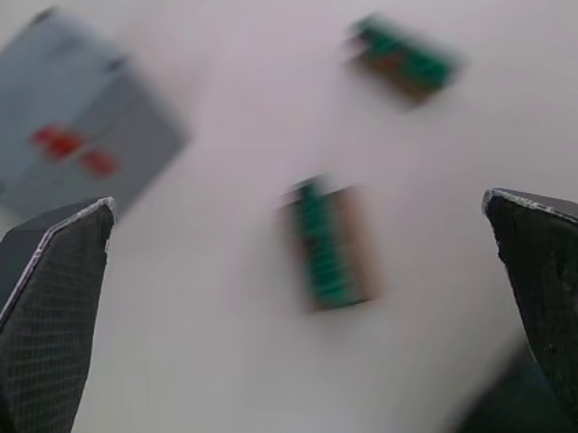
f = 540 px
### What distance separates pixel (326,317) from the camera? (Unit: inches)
7.6 in.

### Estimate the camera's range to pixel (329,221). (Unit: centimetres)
19.6 cm.

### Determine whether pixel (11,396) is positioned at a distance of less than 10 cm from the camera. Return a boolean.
True

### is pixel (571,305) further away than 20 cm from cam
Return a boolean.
False

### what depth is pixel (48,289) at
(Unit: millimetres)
71 mm.

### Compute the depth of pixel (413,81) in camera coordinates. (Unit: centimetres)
21.3 cm.

